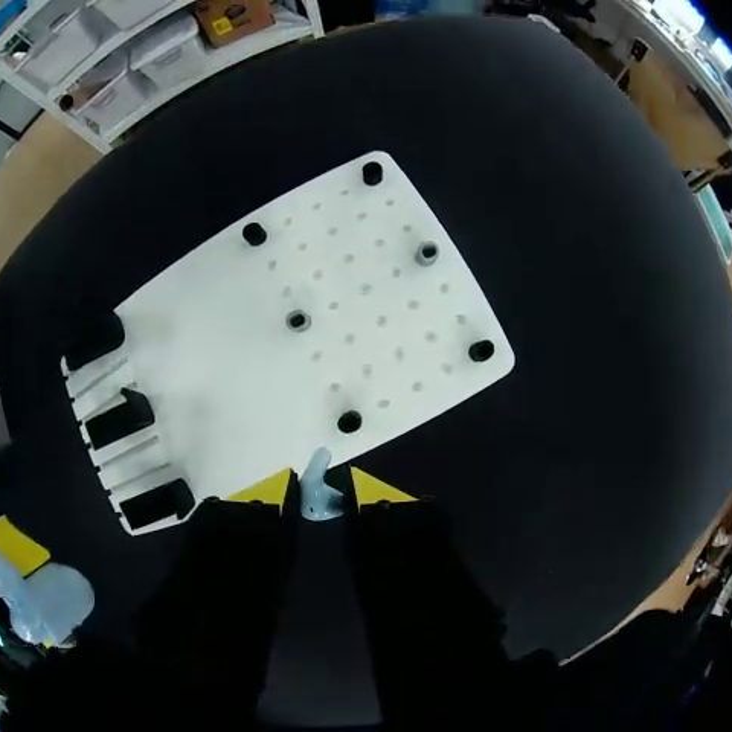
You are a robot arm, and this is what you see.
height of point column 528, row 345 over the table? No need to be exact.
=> About 0 millimetres
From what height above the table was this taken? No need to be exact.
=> About 178 millimetres
